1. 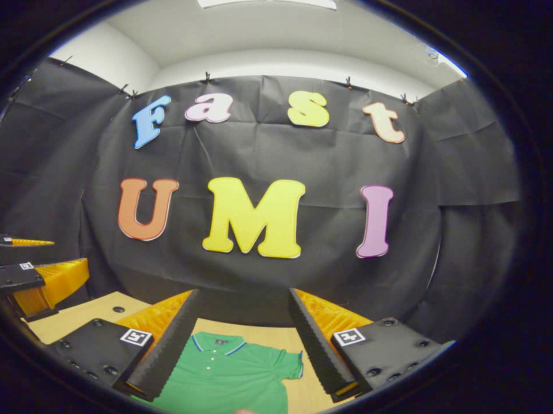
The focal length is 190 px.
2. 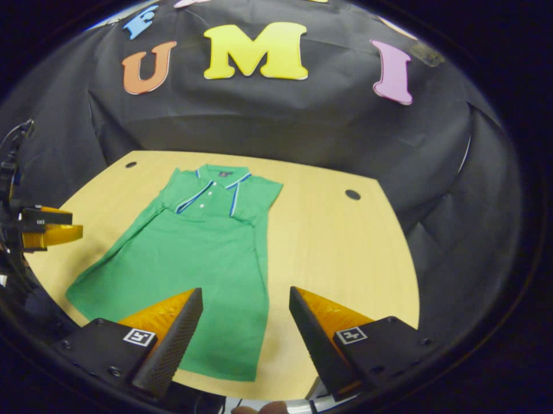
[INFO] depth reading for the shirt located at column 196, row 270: 28.9cm
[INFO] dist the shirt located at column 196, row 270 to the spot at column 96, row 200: 48.3cm
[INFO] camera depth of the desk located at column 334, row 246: 37.7cm
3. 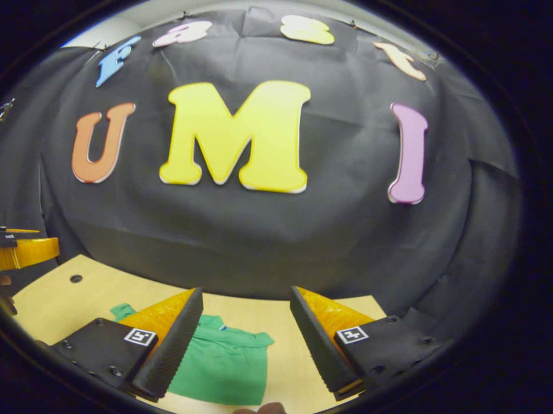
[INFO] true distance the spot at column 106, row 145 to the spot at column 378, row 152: 74.0cm
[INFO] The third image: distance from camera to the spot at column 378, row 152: 38.5cm
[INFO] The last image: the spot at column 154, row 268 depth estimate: 42.5cm
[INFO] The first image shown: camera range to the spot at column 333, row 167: 68.7cm
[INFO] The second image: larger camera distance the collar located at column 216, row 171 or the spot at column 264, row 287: the collar located at column 216, row 171
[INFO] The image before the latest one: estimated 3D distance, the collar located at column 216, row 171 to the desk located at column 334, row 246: 44.2cm
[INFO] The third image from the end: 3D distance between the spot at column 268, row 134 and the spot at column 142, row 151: 59.0cm
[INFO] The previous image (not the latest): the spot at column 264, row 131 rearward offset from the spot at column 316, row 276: 28.5cm
